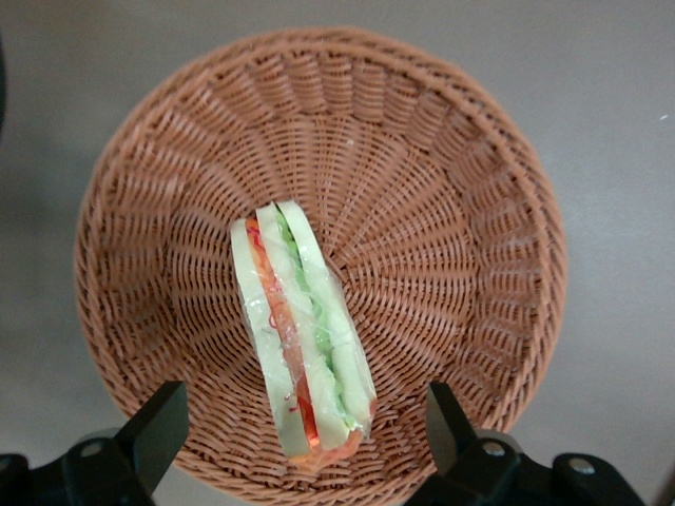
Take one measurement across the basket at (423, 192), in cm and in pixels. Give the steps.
True size ≈ 28.8 cm
Edges: (76, 266), (564, 266)
Apparent size = 564 − 76 = 488 px
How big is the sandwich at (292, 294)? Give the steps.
True size ≈ 15.0 cm
Edges: (267, 205), (339, 459)
Apparent size = √((339 − 267)² + (459 − 205)²) = 264 px
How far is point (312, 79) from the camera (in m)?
0.243
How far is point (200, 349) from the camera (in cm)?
29.4
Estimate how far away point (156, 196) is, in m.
0.266
